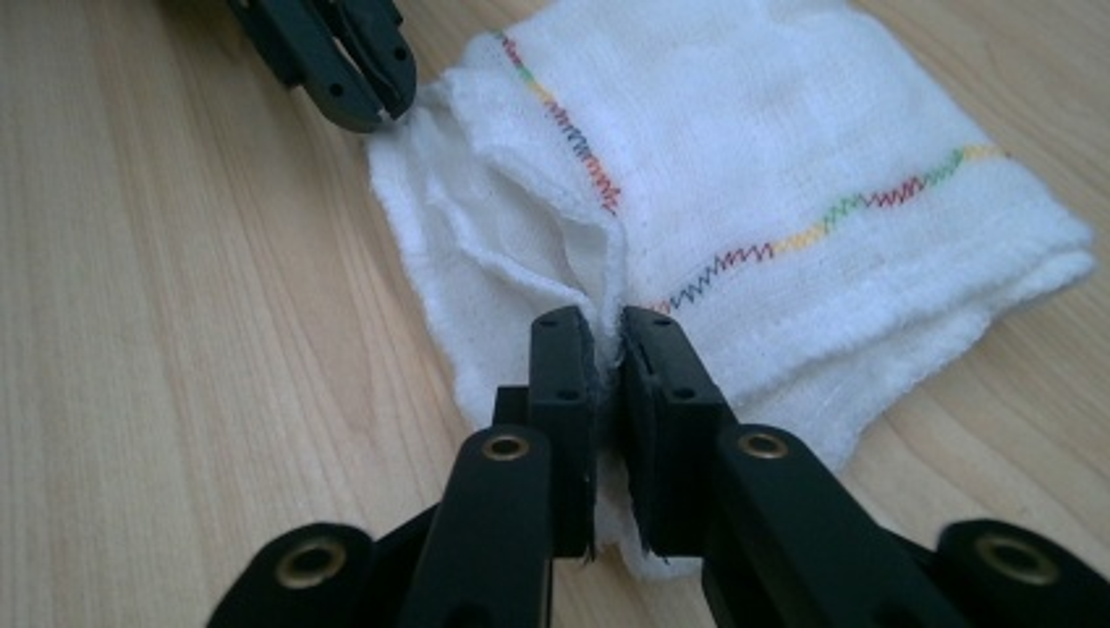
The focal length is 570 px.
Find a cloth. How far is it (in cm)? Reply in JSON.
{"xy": [702, 160], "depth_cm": 12.0}
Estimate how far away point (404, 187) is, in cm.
13.4
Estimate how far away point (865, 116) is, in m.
0.126
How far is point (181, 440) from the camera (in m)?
0.128
